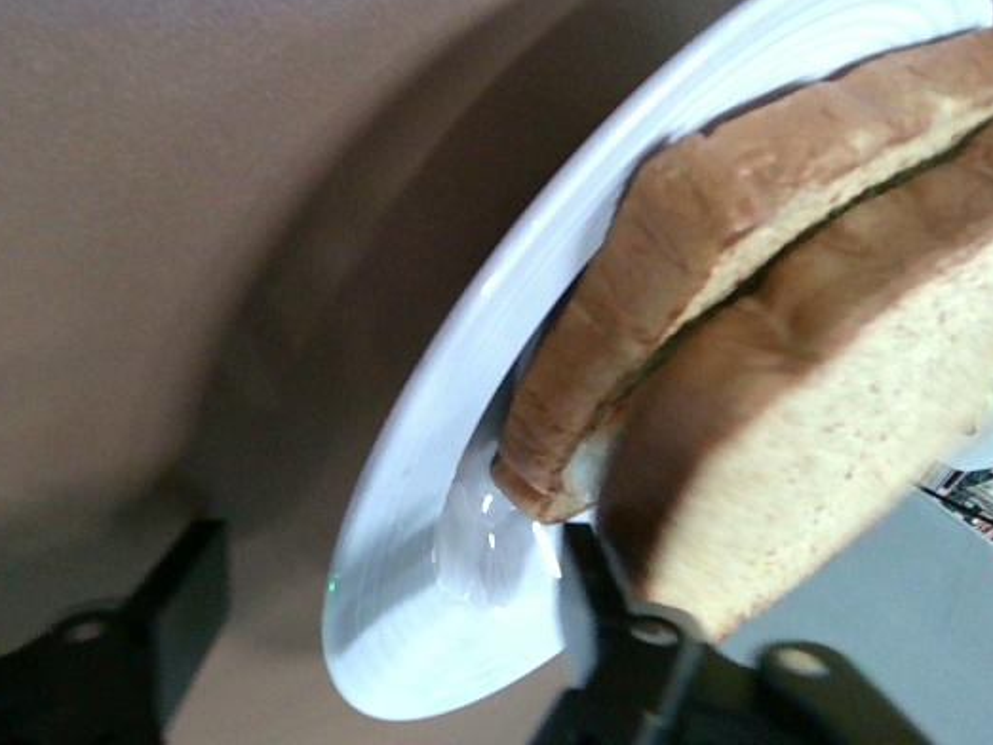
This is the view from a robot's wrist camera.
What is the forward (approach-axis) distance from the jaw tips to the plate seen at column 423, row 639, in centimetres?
0.7 centimetres
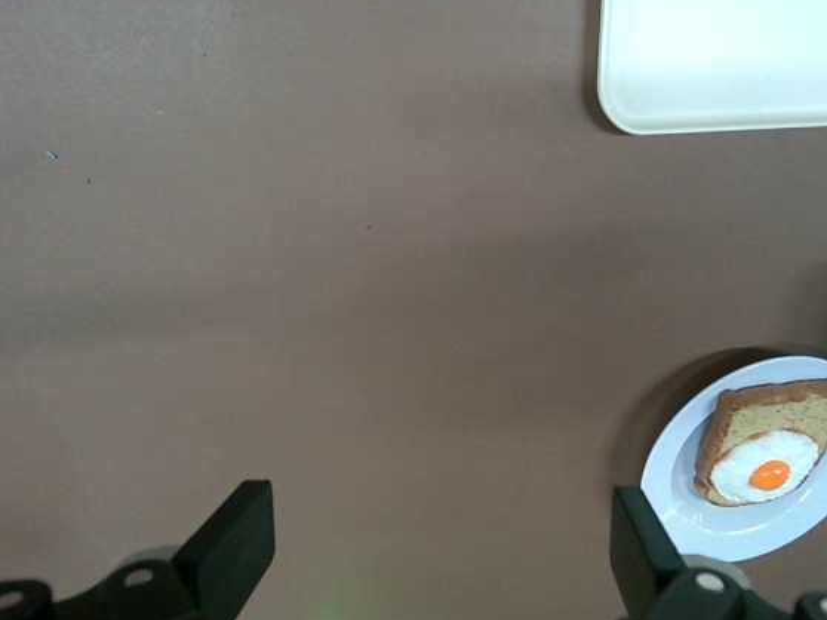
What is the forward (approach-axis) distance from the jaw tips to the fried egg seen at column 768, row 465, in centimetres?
31.0 centimetres
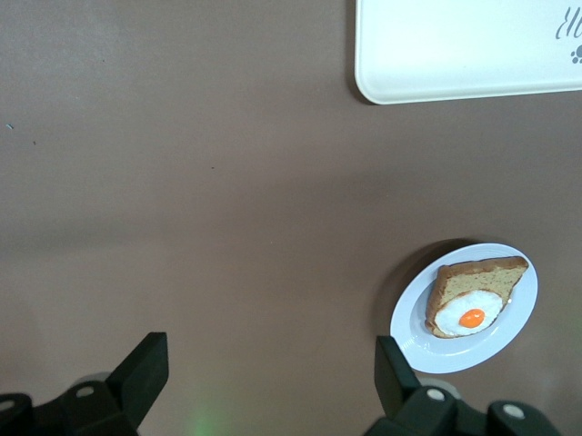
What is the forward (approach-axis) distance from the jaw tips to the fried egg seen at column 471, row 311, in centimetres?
30.0 centimetres
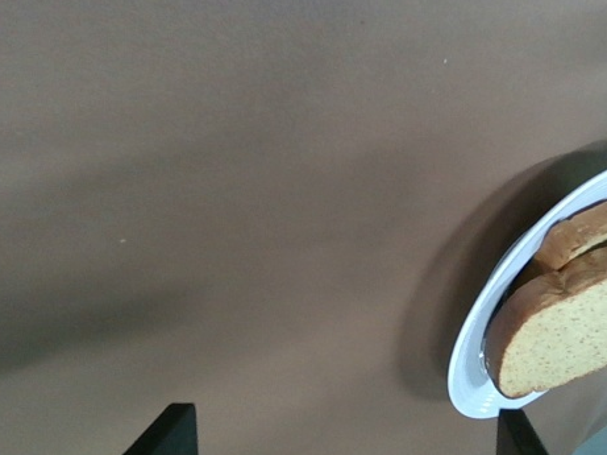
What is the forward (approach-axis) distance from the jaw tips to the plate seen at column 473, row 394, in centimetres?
18.5 centimetres
